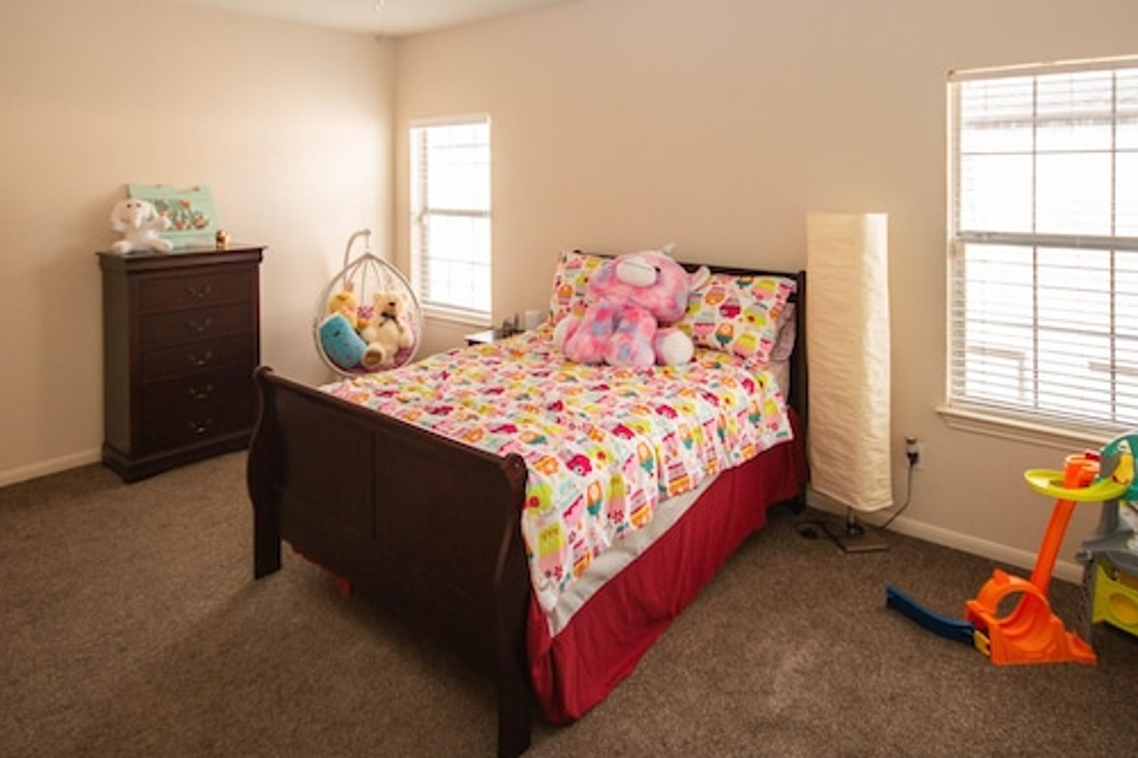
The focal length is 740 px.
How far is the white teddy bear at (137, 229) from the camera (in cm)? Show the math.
Edges: (111, 222), (170, 222)
Actual size: about 31.3 cm
Size in the image = 170 - 111 = 59 px
Depth = focal length * actual size / size in the image = 740 * 31.3 / 59 = 392.6 cm
